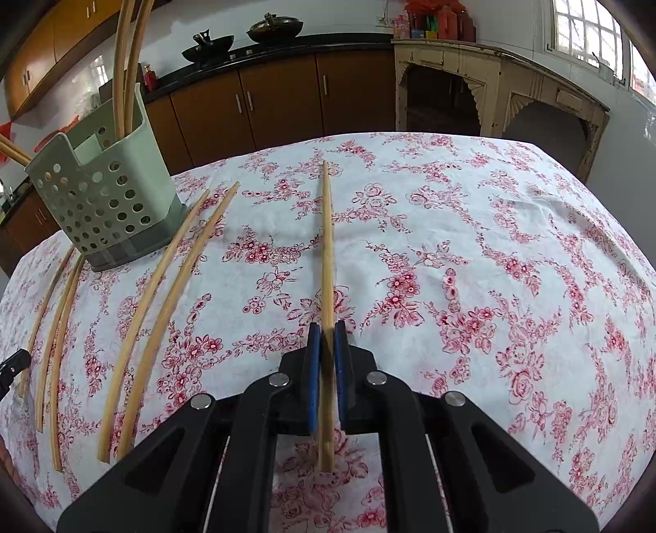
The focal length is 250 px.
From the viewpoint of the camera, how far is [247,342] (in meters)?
0.132

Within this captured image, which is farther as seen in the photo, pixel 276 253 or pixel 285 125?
pixel 285 125

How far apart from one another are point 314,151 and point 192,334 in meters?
0.241

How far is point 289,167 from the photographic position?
0.262 metres

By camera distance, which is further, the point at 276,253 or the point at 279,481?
the point at 276,253

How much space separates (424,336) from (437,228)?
93 millimetres

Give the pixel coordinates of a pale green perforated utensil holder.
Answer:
[107, 201]

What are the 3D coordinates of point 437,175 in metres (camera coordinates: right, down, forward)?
(0.114, -0.095, 0.235)

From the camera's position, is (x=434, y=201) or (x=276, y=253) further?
(x=434, y=201)

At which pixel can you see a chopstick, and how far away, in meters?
(327, 246), 0.170 meters

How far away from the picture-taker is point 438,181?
0.745ft

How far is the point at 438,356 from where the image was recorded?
0.385ft

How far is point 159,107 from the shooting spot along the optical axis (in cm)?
89.4

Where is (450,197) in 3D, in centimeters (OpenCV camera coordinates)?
(11.4, -6.4, 20.9)

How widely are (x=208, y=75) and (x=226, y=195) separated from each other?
1168mm

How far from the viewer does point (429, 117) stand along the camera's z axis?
0.877 meters

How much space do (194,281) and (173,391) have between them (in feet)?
0.265

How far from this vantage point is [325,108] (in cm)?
113.6

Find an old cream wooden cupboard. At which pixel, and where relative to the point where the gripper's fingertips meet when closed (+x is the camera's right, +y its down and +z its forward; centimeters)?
(492, 82), offset (44.0, -52.9, 30.2)

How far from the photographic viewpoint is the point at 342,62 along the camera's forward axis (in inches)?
37.36
